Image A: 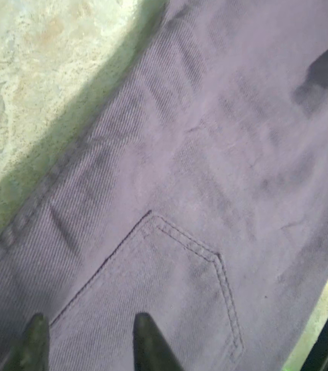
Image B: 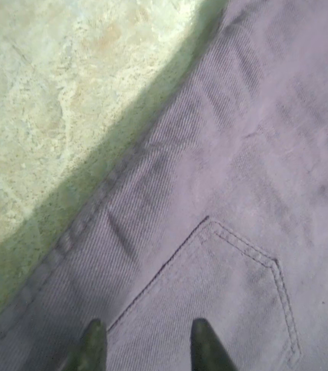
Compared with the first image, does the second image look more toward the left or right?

left

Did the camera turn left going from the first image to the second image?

yes

